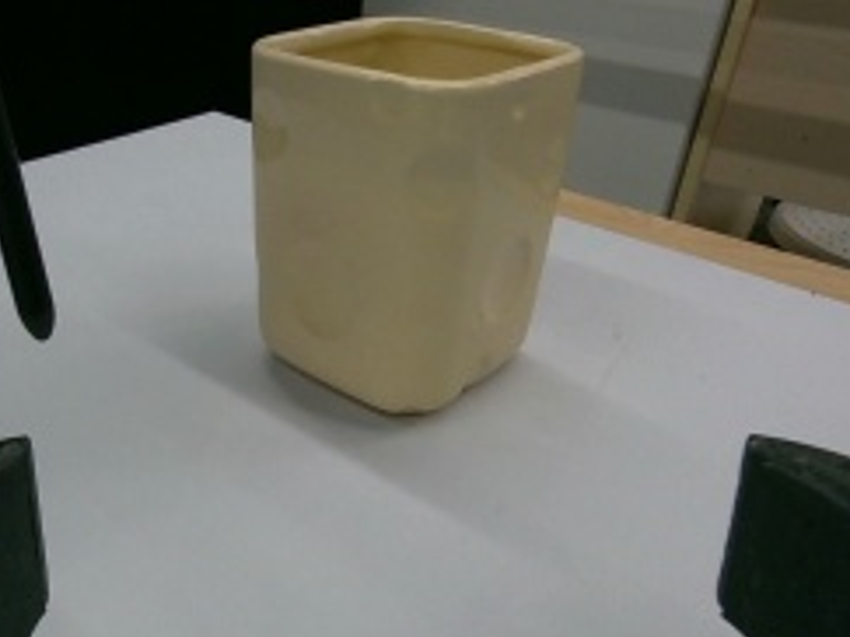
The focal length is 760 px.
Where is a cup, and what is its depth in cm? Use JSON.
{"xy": [414, 110], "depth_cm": 19.4}
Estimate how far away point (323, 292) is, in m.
0.246
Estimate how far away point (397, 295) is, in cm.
22.6
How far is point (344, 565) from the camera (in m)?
0.207
